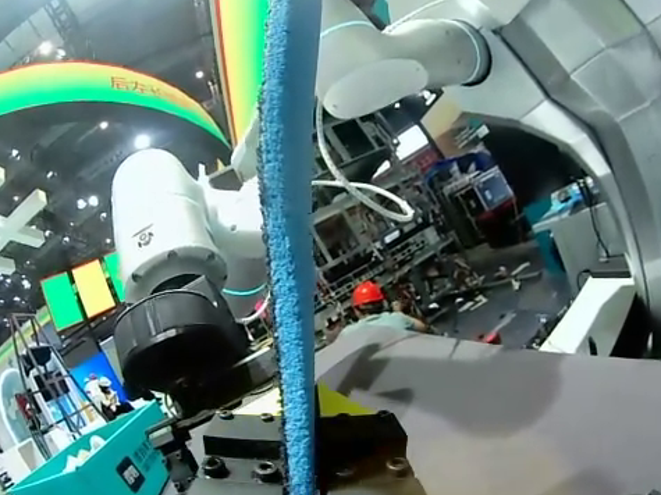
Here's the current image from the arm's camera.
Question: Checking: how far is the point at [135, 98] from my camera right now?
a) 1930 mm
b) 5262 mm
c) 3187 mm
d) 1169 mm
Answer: c) 3187 mm

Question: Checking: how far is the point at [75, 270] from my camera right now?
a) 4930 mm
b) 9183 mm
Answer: a) 4930 mm

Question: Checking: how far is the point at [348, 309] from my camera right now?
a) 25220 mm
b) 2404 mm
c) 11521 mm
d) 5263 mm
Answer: b) 2404 mm

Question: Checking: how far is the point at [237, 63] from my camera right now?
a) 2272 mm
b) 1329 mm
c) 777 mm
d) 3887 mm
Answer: d) 3887 mm

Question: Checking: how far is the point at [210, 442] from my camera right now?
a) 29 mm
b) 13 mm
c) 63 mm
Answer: c) 63 mm

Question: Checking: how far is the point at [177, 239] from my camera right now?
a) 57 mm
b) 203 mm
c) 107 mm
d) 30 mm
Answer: b) 203 mm

